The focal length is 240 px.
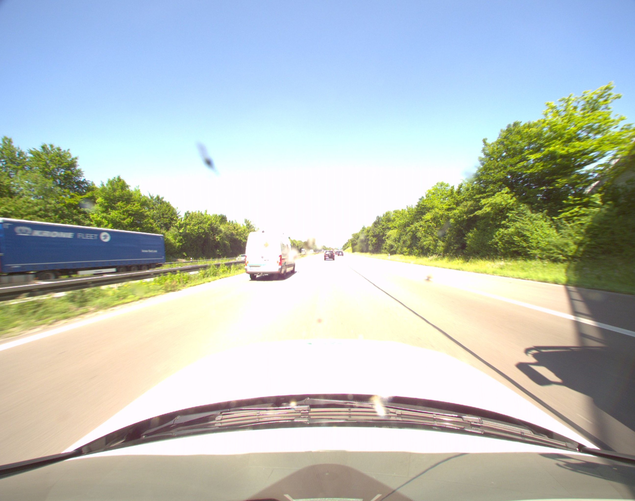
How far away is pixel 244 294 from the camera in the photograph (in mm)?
8497

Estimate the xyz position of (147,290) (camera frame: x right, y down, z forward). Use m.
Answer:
(-6.52, 1.55, 8.90)

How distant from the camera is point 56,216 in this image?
85.8ft

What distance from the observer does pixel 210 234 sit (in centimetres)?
5981

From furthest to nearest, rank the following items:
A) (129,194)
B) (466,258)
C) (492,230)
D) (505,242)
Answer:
(129,194) > (466,258) > (492,230) > (505,242)

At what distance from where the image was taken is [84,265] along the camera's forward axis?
59.6 ft

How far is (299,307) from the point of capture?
6.50 metres

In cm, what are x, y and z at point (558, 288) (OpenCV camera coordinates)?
(914, 149, 916)

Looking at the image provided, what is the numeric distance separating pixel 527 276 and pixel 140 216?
46127mm

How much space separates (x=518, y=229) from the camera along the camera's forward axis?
1694cm

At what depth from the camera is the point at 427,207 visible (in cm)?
3439

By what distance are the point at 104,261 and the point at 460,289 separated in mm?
25837

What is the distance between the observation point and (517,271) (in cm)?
1311

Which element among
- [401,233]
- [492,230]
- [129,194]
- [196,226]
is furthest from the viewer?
[196,226]

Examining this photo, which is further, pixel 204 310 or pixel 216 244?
pixel 216 244

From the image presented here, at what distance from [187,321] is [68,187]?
4486 cm

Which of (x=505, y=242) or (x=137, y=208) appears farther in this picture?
(x=137, y=208)

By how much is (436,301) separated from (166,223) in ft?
185

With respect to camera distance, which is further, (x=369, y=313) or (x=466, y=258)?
(x=466, y=258)

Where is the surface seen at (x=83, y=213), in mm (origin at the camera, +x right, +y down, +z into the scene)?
(-33056, -4857, 32983)

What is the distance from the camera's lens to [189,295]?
854 centimetres

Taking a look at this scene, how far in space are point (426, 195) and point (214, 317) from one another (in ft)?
127

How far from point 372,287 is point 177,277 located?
29.5ft
